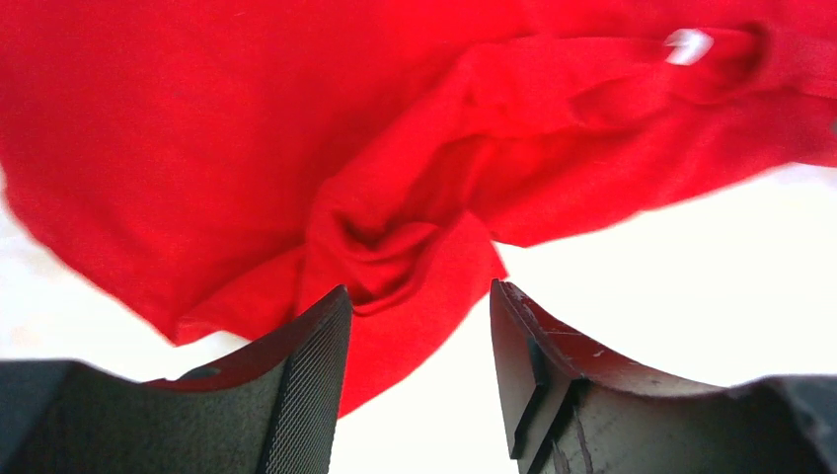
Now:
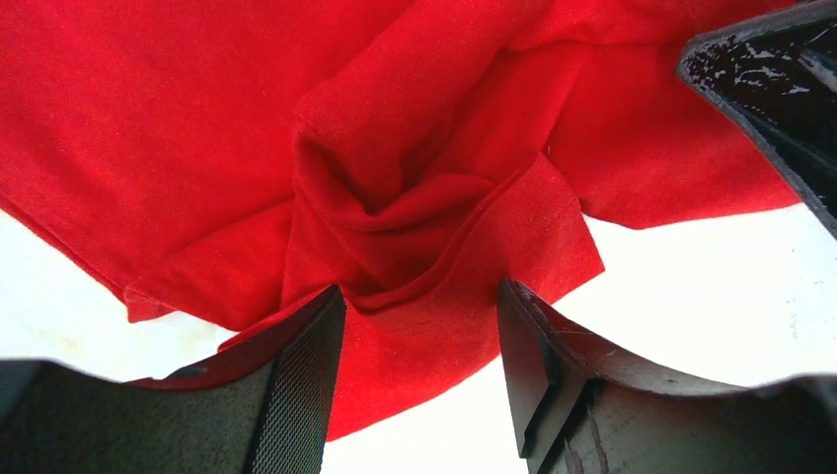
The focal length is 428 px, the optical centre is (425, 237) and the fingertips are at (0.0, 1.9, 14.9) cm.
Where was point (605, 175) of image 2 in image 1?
[504, 216]
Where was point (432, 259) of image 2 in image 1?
[405, 278]
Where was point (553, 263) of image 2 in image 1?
[479, 275]
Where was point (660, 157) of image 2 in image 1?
[535, 203]
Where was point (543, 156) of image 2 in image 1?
[466, 207]
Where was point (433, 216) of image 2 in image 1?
[403, 246]
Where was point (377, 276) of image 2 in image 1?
[371, 291]
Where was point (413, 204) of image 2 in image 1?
[391, 239]
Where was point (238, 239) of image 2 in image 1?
[263, 276]
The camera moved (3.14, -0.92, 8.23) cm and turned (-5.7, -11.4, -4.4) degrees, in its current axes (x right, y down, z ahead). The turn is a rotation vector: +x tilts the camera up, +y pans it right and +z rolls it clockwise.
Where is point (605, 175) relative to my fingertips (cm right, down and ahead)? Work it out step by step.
Match in image 1: (504, 216)
Lens distortion: small
With the camera's turn undone = (504, 216) rotated by (5.7, 11.4, 4.4) degrees = (601, 180)
Disparity in y = 180 - 175 = 5 px, too small to triangulate
Depth by eye ≈ 14.6 cm
Right of the camera = (x - centre x) · depth / focal length = (605 - 425) · 14.6 / 428 = 6.1 cm
Down from the camera = (y - centre y) · depth / focal length = (175 - 237) · 14.6 / 428 = -2.1 cm
From the fingertips = (right, down, depth) - fingertips = (6.1, -2.1, 14.6) - (0.0, 1.9, 14.9) = (6.1, -4.0, -0.3) cm
Between the fingers? no
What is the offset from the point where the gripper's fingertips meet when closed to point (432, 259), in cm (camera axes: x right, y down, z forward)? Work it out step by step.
Match in image 1: (405, 278)
Lens distortion: small
With the camera's turn undone = (405, 278) rotated by (5.7, 11.4, 4.4) degrees = (489, 237)
Disparity in x = 489 - 432 = 57 px
Pixels from centre = 489 - 425 = 64 px
Depth = (focal length · move right - pixels from centre · move ahead) / disparity = (428 · 3.14 - 64 · 8.23) / 57 = (1343.92 - 526.72) / 57 = 817.2 / 57 = 14.3 cm
Right of the camera = (x - centre x) · depth / focal length = (432 - 425) · 14.3 / 428 = 0.2 cm
Down from the camera = (y - centre y) · depth / focal length = (259 - 237) · 14.3 / 428 = 0.7 cm
From the fingertips = (right, down, depth) - fingertips = (0.2, 0.7, 14.3) - (0.0, 1.9, 14.9) = (0.2, -1.2, -0.6) cm
Between the fingers? maybe
